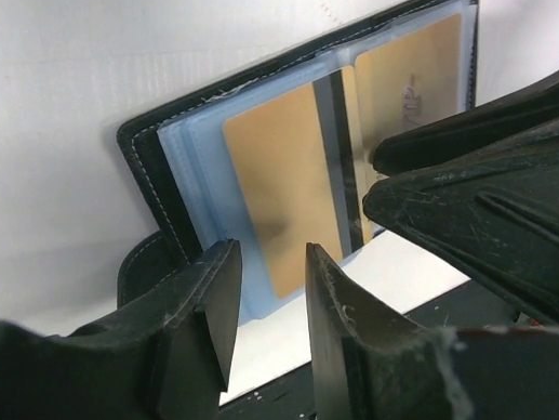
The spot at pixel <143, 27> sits 117 mm from the camera.
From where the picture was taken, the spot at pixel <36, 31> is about 104 mm away.
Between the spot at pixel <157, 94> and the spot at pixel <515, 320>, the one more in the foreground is the spot at pixel <157, 94>.
